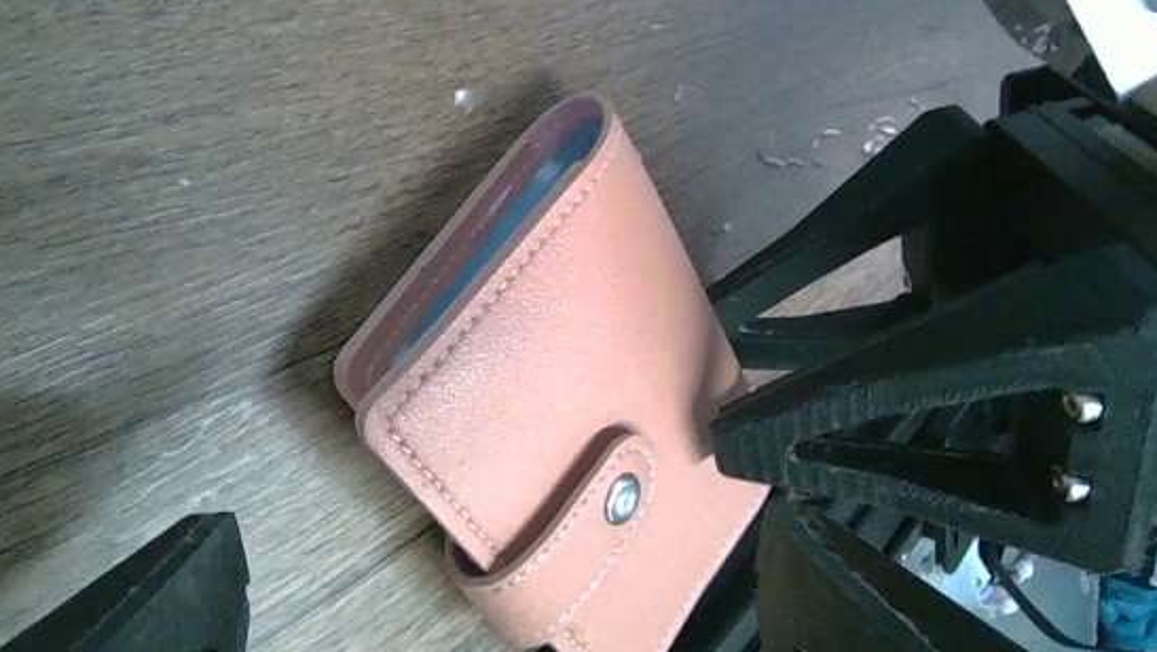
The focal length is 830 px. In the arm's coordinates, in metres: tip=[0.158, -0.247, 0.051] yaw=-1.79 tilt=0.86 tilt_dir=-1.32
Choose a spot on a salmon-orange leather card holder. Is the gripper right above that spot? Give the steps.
Salmon-orange leather card holder: pixel (538, 377)
Spot straight below the gripper: (289, 470)
Gap right in the image ≈ 0.037 m
Gap up in the image ≈ 0.011 m
Image right, in the arm's axes = (cos(yaw), sin(yaw)) = (cos(-1.79), sin(-1.79)) = (-0.217, -0.976)
Image up, in the arm's axes = (-sin(yaw), cos(yaw)) = (0.976, -0.217)
Move = gap right × image right + gap up × image up = 0.037 × (-0.217, -0.976) + 0.011 × (0.976, -0.217) = (0.003, -0.038) m
New position = tip + move = (0.158, -0.247) + (0.003, -0.038) = (0.161, -0.285) m
Length of the move = √(0.003² + (-0.038)²) = 0.038 m
Lined up (within 0.02 m)? 0.038 ≥ 0.02, so no
